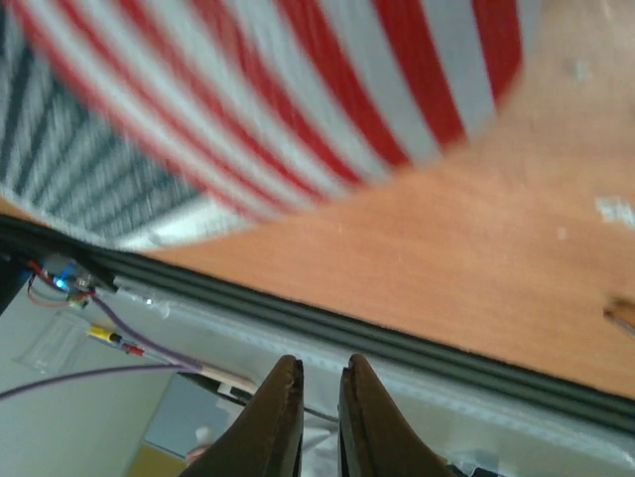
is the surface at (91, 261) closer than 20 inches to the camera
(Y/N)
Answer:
Y.
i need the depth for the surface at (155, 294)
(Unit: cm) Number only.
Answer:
31.0
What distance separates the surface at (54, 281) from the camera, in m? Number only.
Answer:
0.337
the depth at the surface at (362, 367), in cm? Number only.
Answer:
8.3
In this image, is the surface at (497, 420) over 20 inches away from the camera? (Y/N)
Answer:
N.
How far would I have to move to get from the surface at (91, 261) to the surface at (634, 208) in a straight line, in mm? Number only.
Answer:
319
